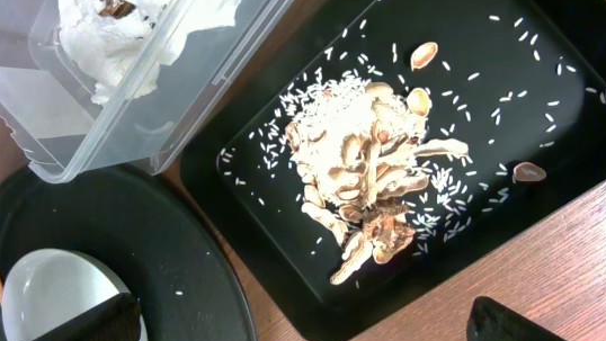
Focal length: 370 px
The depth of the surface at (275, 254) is 12 inches.
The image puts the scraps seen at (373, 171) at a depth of 10 inches.
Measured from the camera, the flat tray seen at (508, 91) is 10 inches away.
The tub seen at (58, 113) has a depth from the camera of 11 inches.
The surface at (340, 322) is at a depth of 11 inches.
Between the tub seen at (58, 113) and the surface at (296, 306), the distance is 10 inches.
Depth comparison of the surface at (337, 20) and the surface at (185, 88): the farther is the surface at (185, 88).
